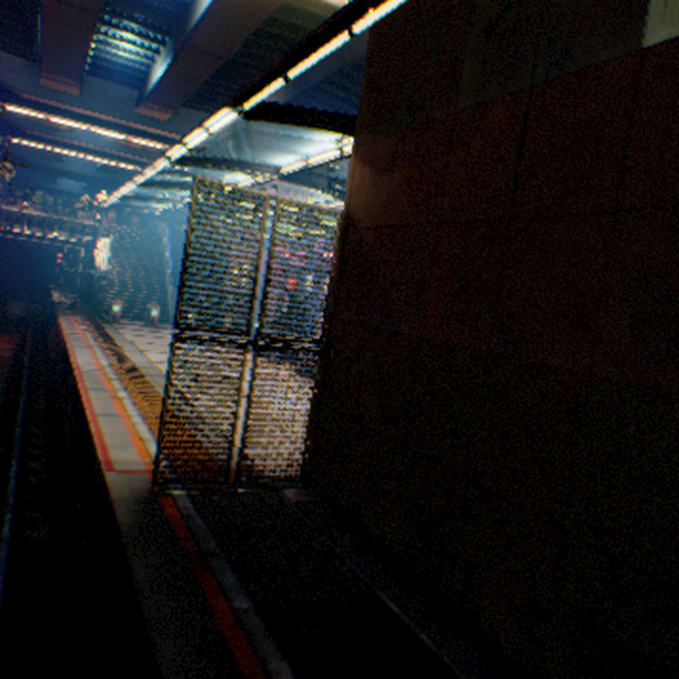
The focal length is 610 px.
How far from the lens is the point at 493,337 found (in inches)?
264

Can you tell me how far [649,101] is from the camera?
5.04 metres

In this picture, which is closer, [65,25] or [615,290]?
[615,290]

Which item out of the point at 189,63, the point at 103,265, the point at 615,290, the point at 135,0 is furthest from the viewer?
the point at 103,265

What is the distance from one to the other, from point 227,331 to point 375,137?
398cm

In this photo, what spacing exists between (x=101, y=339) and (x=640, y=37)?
26.9 meters

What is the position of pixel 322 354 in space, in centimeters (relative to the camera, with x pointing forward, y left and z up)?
(1107, 23, -26)

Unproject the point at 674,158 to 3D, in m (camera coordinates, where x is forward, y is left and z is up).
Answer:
(4.74, -2.83, 1.53)

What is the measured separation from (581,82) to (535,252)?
175cm

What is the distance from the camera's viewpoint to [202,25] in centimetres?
2708

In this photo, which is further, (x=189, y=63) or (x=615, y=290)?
(x=189, y=63)

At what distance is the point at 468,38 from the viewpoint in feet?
25.6

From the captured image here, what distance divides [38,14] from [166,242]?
19.0 metres

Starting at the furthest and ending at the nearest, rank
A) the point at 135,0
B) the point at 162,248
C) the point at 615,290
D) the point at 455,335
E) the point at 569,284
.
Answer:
the point at 162,248
the point at 135,0
the point at 455,335
the point at 569,284
the point at 615,290

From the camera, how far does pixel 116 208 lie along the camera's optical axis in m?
37.6

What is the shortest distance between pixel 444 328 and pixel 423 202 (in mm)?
1949

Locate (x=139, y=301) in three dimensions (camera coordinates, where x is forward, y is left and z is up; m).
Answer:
(43.56, 12.92, 2.59)

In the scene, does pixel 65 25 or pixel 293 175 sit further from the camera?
pixel 65 25

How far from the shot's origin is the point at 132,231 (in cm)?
4953

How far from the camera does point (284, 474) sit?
37.6ft

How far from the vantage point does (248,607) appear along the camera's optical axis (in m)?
6.67

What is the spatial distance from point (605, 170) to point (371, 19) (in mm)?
3112

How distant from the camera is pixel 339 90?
120 feet
